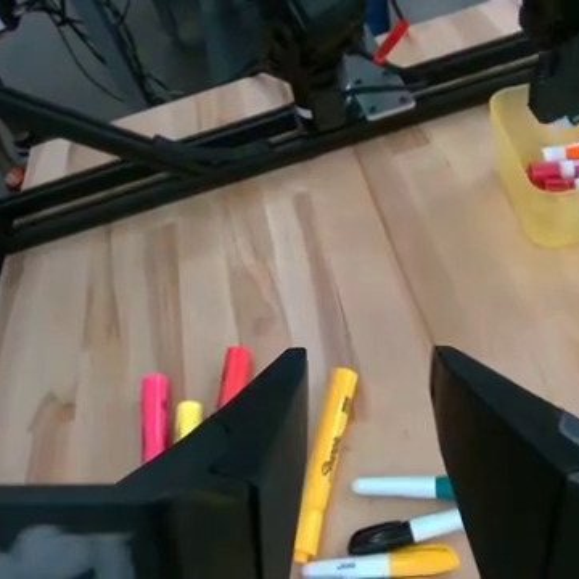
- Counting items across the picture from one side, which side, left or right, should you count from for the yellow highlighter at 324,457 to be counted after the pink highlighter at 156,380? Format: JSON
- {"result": "left"}
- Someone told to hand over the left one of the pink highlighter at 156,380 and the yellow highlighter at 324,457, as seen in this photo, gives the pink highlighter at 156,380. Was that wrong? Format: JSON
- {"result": "no"}
